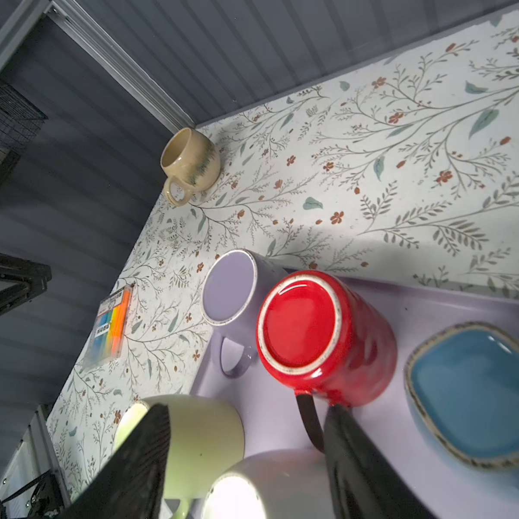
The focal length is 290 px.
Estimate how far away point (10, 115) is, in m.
0.540
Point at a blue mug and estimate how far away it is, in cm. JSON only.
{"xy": [497, 413], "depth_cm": 11.4}
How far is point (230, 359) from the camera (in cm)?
34.6
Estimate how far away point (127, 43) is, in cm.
64.9
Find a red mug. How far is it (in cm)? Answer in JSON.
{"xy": [327, 348], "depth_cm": 18.8}
